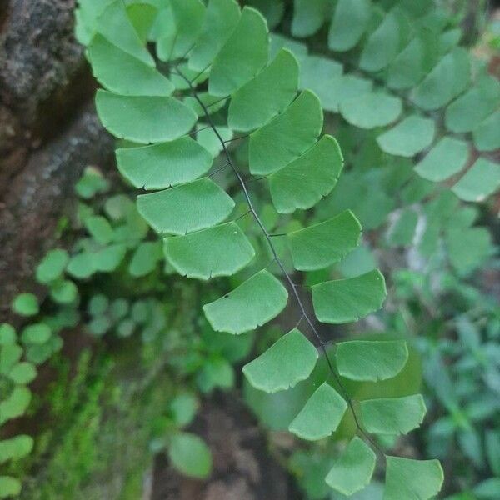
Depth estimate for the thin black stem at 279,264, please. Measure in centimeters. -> about 17.6 centimeters
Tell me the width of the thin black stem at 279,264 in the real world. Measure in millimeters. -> about 1 millimeter
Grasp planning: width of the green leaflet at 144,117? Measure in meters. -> about 0.010 meters
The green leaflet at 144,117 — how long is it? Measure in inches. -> about 0.9 inches
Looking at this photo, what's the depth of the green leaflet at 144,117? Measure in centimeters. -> about 17.1 centimeters
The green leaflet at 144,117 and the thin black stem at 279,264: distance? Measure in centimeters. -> about 4.5 centimeters
